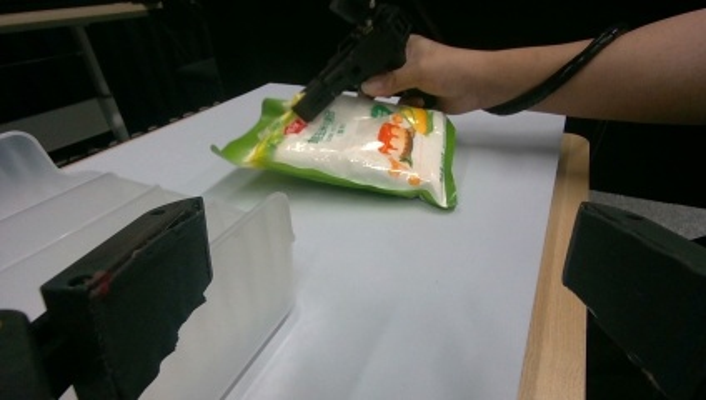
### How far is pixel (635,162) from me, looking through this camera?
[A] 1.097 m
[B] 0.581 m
[A]

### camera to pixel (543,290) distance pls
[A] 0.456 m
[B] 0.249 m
[B]

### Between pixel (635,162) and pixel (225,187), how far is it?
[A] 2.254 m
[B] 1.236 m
[B]

